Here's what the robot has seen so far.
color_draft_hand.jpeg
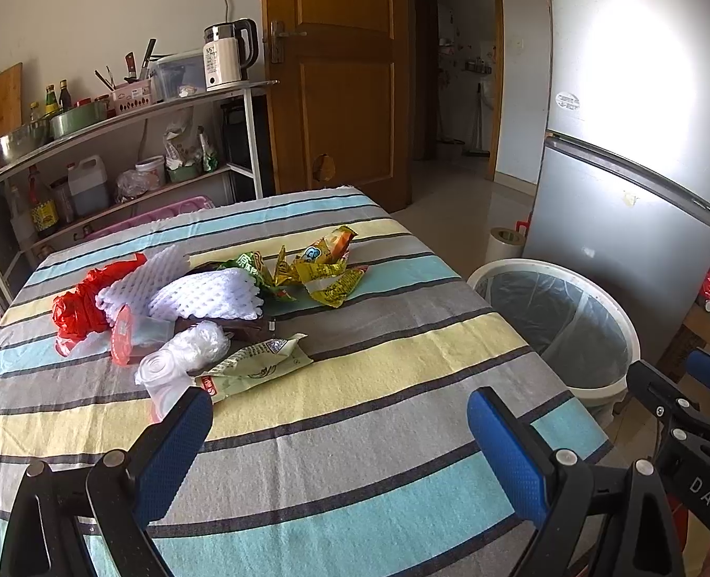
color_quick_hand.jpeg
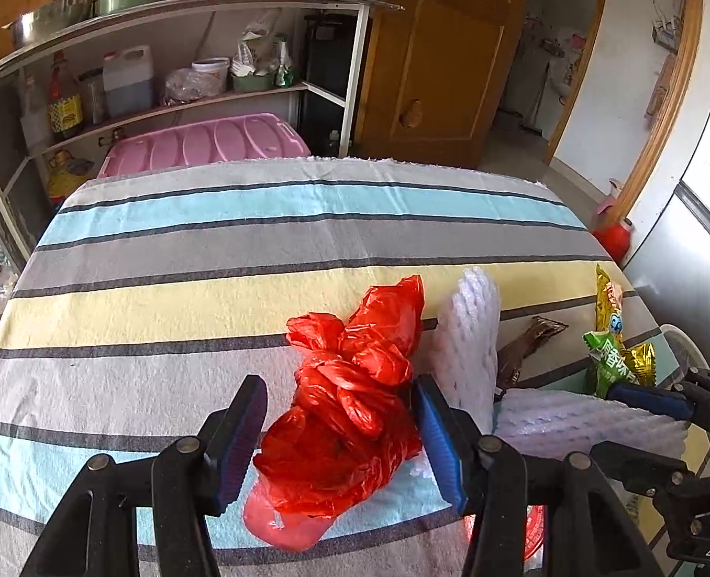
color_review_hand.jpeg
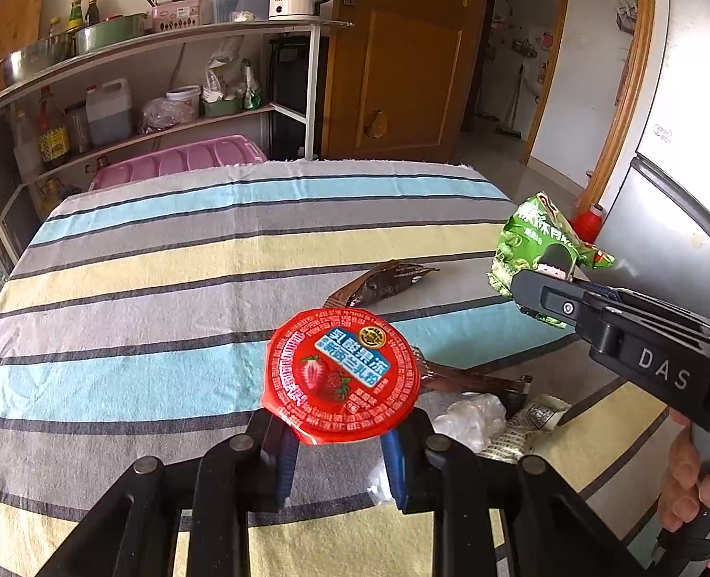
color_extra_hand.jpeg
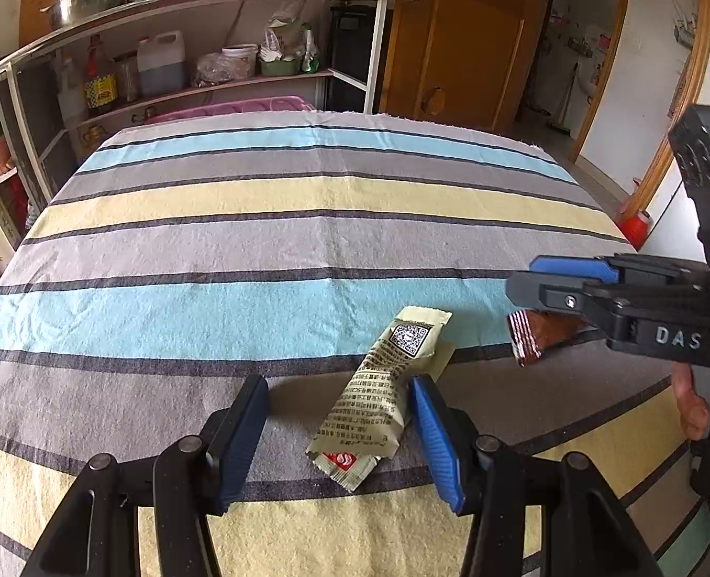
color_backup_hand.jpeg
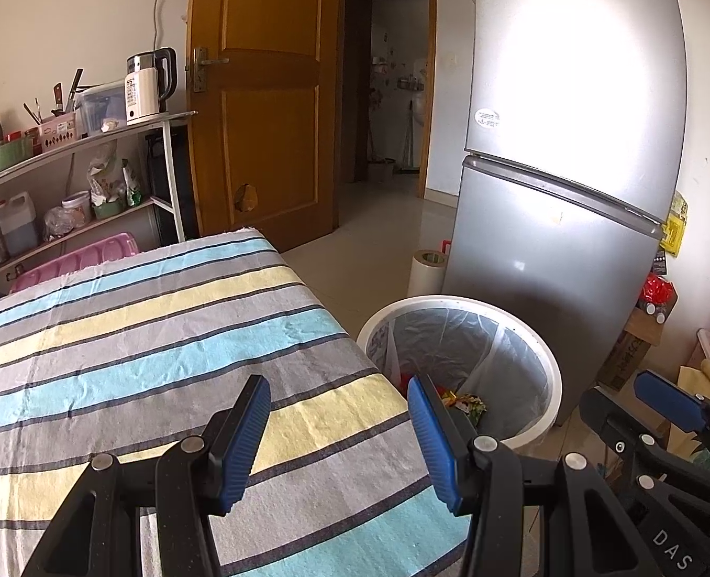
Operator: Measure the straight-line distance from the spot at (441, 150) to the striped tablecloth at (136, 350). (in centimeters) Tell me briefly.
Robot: 252.9 centimeters or so.
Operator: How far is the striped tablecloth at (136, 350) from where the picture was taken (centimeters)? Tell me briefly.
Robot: 24.9 centimeters, roughly.
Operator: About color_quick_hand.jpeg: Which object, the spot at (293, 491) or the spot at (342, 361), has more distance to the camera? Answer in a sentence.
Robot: The spot at (342, 361) sits farther back.
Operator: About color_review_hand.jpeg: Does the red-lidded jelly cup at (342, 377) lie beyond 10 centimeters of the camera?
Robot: nope
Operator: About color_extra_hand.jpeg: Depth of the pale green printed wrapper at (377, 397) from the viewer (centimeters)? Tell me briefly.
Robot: Close to 10.6 centimeters.
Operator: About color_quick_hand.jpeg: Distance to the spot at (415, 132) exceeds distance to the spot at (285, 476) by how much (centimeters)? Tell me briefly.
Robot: Looks like 108.5 centimeters.
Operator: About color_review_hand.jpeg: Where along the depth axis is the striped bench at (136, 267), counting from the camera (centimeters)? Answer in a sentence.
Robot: It's about 21.0 centimeters away.
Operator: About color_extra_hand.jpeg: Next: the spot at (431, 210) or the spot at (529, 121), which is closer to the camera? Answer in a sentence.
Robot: That's the spot at (431, 210).
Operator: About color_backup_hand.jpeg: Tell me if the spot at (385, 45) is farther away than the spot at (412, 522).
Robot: yep
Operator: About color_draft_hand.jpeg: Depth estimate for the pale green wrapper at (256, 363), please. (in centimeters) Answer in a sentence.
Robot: Its depth is about 19.7 centimeters.
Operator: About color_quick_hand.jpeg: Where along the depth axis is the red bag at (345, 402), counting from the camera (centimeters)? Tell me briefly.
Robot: About 9.4 centimeters.
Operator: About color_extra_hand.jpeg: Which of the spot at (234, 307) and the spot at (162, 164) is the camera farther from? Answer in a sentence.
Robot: The spot at (162, 164) is more distant.
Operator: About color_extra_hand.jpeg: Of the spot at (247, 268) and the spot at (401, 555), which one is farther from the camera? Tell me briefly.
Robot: Probably the spot at (247, 268).
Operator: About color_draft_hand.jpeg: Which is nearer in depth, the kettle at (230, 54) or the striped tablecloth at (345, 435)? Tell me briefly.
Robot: Closer: the striped tablecloth
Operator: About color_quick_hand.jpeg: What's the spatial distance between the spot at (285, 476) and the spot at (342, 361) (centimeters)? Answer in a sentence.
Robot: That's roughly 4.2 centimeters.
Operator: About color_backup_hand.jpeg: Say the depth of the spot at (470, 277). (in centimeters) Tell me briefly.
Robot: Around 75.3 centimeters.
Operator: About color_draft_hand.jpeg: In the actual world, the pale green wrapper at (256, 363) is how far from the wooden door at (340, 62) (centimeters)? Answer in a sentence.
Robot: My estimate is 134.4 centimeters.
